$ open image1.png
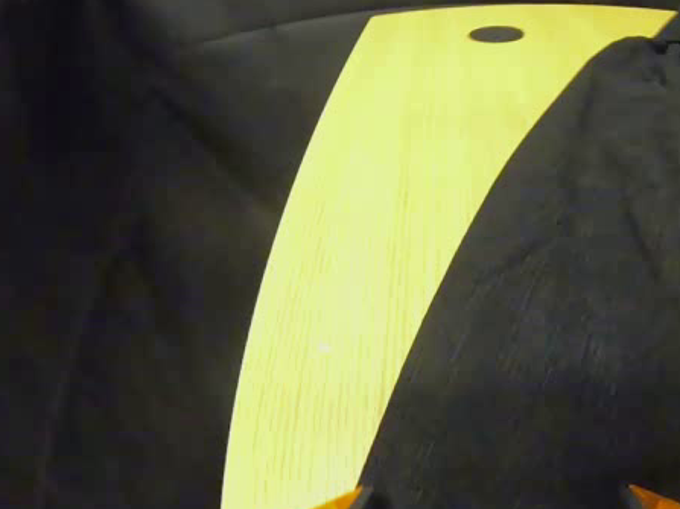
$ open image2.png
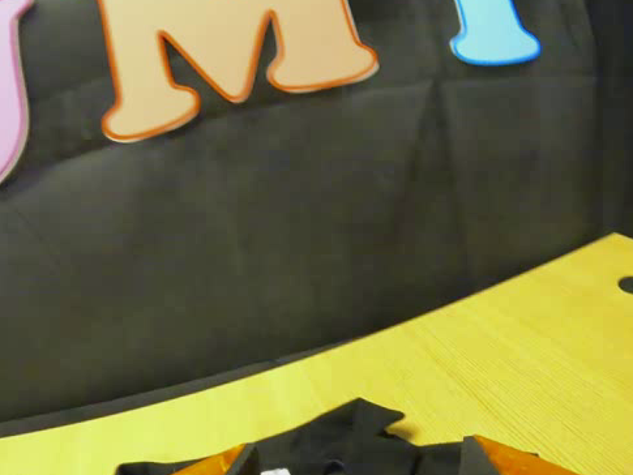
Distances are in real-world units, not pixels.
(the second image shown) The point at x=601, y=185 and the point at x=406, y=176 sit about 13.2 inches from each other.
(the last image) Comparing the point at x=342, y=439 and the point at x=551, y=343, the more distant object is the point at x=551, y=343.
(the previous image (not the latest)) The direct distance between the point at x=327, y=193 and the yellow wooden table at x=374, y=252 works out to 2.5 inches.
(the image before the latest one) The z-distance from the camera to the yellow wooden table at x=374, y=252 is 8.5 inches.
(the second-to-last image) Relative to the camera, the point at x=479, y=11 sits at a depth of 18.4 inches.
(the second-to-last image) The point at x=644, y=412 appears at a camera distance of 4.9 inches.
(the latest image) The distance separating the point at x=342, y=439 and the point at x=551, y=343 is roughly 9.4 inches.
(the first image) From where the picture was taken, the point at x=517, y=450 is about 5.1 inches away.
